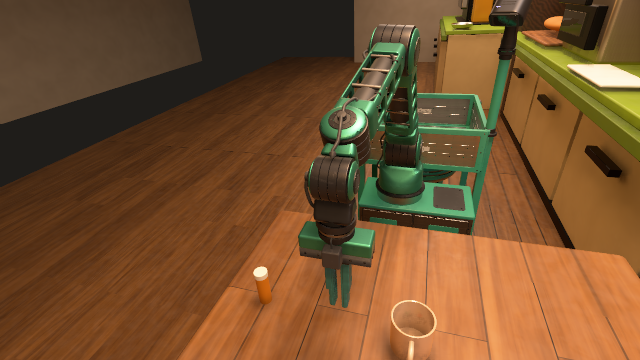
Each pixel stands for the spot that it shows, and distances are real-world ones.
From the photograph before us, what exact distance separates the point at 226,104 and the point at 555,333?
5.243 metres

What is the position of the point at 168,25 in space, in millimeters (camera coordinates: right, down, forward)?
(-3778, -3853, 8103)

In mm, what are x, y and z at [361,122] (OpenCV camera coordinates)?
(66, -91, 515)

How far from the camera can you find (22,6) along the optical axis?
5.193m

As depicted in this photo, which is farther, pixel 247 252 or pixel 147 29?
pixel 147 29

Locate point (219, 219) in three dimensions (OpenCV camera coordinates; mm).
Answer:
(-774, 304, 2503)

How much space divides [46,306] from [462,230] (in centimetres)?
225.5

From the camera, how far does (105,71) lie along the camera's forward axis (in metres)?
6.636

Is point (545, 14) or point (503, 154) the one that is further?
point (545, 14)

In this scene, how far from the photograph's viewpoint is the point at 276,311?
80.5cm

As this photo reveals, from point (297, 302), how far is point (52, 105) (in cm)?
698.7

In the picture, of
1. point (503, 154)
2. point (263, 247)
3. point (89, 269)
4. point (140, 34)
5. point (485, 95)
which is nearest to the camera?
point (263, 247)

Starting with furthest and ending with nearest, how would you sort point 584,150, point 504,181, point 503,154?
point 503,154 > point 504,181 > point 584,150

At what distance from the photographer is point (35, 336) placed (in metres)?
1.692

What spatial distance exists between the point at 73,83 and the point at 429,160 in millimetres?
7147

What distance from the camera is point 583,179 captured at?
190.3 centimetres

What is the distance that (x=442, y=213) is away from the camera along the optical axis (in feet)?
3.682

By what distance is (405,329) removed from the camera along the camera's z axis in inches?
28.93

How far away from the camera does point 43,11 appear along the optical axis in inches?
215.72

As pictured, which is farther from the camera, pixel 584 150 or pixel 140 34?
pixel 140 34

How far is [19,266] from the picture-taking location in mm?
2171

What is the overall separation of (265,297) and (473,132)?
90.5 centimetres

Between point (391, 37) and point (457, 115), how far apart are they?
1032mm
